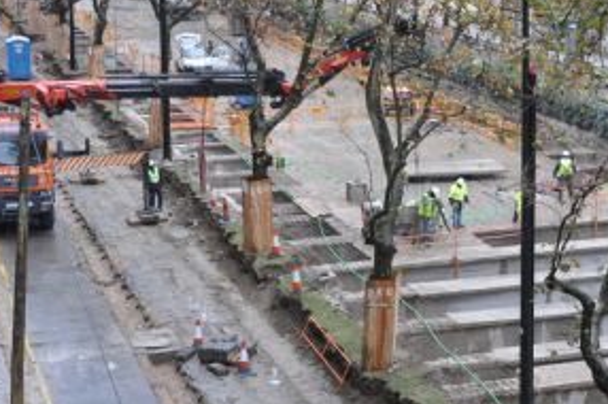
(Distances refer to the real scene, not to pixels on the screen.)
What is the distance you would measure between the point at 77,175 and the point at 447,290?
13.6 metres

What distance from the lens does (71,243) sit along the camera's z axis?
28122 mm

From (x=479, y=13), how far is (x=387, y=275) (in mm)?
4754

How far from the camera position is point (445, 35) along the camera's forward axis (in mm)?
22128

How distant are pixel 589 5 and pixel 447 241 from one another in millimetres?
16146

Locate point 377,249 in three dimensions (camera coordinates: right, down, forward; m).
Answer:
(1.14, 0.74, 19.79)

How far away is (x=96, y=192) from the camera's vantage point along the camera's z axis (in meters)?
32.2

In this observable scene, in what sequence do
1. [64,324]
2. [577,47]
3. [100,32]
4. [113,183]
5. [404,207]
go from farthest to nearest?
[100,32] → [113,183] → [404,207] → [64,324] → [577,47]

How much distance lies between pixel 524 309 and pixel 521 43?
4074 mm

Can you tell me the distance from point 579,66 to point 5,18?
177ft

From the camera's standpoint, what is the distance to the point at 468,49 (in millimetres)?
18604

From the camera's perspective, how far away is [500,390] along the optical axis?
62.5 feet

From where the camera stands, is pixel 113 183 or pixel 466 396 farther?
pixel 113 183

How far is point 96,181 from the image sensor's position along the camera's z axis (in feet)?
109

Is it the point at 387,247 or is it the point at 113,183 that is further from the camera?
the point at 113,183

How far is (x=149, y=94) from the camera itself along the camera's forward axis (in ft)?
86.6

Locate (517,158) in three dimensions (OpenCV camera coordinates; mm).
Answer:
(6231, -1270, 36798)

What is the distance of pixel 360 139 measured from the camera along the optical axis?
1549 inches

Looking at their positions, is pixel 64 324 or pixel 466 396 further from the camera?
pixel 64 324

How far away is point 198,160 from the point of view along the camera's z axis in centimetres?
3279

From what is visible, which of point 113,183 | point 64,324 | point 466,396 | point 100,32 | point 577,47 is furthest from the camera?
point 100,32

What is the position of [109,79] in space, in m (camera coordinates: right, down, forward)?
(-4.06, -2.56, 27.00)

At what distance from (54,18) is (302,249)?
3088 centimetres
